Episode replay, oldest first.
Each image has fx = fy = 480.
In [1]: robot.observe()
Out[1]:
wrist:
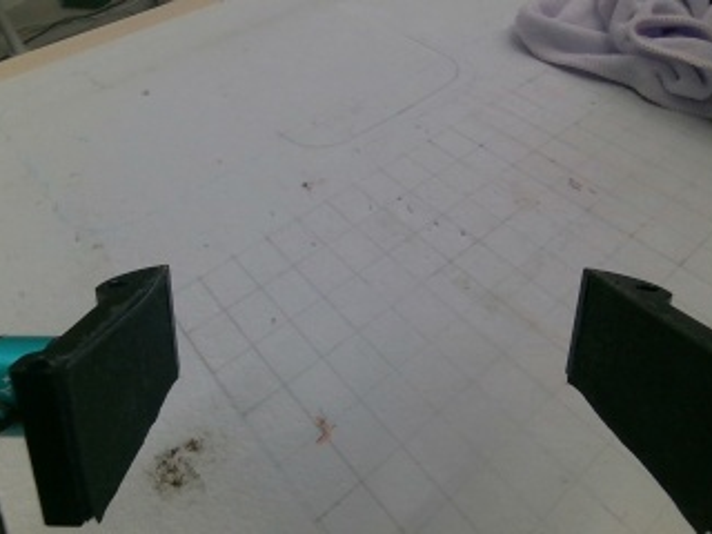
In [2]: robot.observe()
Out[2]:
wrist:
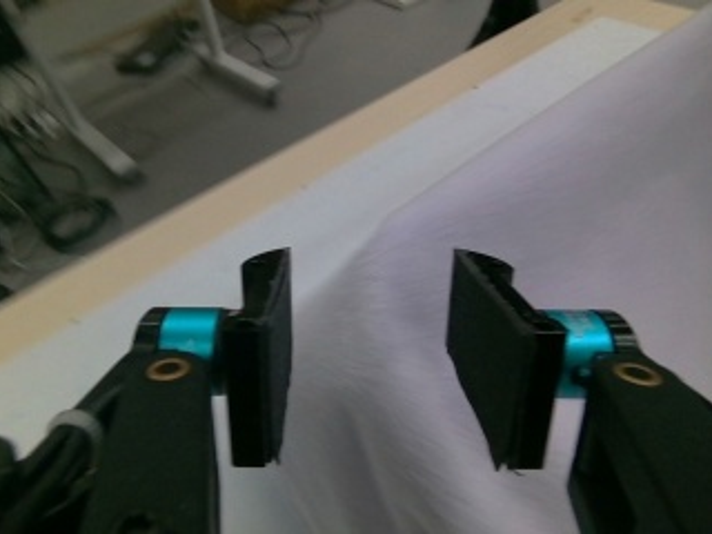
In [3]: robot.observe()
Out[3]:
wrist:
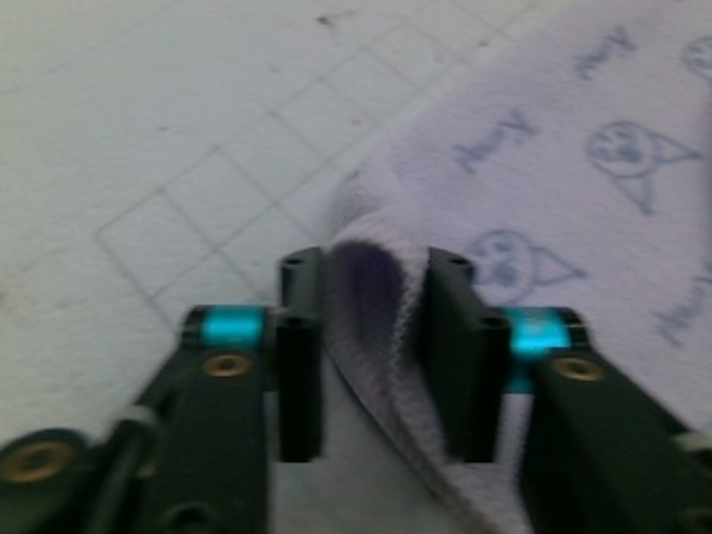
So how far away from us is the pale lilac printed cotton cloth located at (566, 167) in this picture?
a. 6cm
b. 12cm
b

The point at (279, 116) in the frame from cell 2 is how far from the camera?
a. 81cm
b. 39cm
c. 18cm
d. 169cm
d

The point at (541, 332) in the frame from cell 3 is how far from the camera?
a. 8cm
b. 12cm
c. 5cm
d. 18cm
a

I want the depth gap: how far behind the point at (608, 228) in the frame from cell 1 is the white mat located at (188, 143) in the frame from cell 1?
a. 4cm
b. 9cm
a

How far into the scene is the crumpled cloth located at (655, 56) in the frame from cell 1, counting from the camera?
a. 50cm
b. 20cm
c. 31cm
c

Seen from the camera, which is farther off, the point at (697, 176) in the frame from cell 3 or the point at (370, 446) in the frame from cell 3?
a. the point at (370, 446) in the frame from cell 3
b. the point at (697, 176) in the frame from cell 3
b

